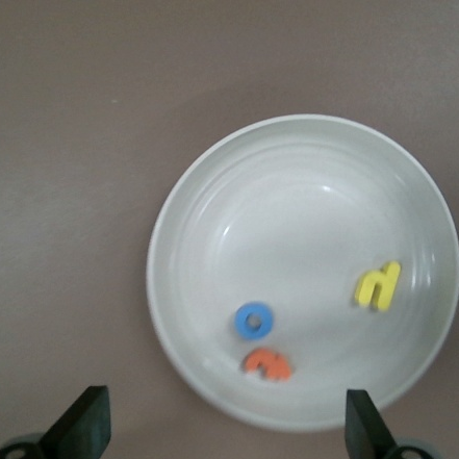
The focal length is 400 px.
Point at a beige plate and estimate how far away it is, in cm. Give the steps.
Position in the image: (308, 197)
Opposite edges: (157, 332), (449, 212)
Apparent size = sqrt((449 - 157)**2 + (332 - 212)**2) = 316 px
True size ~ 19.7 cm
Depth = focal length * true size / apparent size = 400 * 19.7 / 316 = 24.9 cm
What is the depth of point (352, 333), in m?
0.278
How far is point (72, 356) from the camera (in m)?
0.270
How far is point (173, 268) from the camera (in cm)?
25.6
